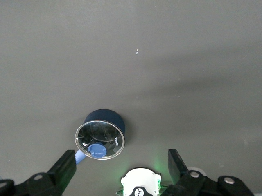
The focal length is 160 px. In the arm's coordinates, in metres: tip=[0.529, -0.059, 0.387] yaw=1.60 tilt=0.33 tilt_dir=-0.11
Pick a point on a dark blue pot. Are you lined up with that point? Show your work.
Dark blue pot: at (102, 135)
Where the gripper would land: (134, 71)
Error right in the picture ≈ -0.104 m
Error up in the picture ≈ -0.195 m
Picture right, in the arm's axes = (cos(yaw), sin(yaw)) = (cos(1.60), sin(1.60)) = (-0.029, 1.000)
Picture up, in the arm's axes = (-sin(yaw), cos(yaw)) = (-1.000, -0.029)
Move = error right × picture right + error up × picture up = -0.104 × (-0.029, 1.000) + (-0.195) × (-1.000, -0.029) = (0.198, -0.098) m
Goal = tip + move = (0.529, -0.059) + (0.198, -0.098) = (0.727, -0.157) m
Length of the move = √(0.198² + (-0.098)²) = 0.221 m
Lined up (within 0.02 m)? 0.221 ≥ 0.02, so no
